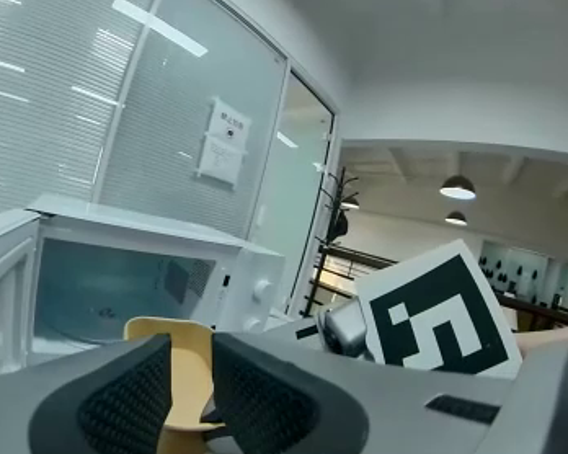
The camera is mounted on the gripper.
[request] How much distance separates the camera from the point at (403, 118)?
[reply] Maybe 234.6 centimeters.
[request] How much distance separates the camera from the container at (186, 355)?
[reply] Maybe 25.3 centimeters.
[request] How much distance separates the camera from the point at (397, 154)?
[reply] Maybe 430.0 centimeters.
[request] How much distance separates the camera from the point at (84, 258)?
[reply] Maybe 39.3 centimeters.
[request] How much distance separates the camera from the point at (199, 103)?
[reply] Maybe 123.2 centimeters.
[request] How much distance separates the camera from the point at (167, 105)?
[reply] Maybe 107.3 centimeters.
